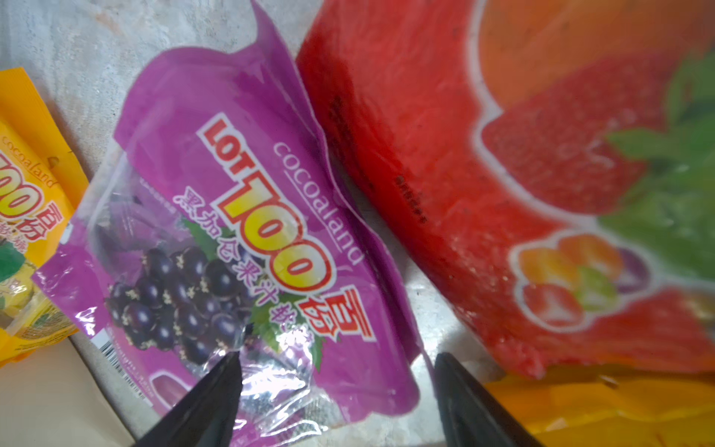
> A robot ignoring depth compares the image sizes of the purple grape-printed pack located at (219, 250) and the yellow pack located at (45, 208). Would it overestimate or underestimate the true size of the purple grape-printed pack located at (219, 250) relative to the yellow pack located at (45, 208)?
overestimate
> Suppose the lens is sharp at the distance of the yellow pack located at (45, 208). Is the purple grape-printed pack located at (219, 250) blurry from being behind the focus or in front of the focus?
in front of the focus
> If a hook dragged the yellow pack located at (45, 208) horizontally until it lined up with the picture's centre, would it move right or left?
right
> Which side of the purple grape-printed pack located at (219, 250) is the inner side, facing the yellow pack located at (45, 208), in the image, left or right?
left
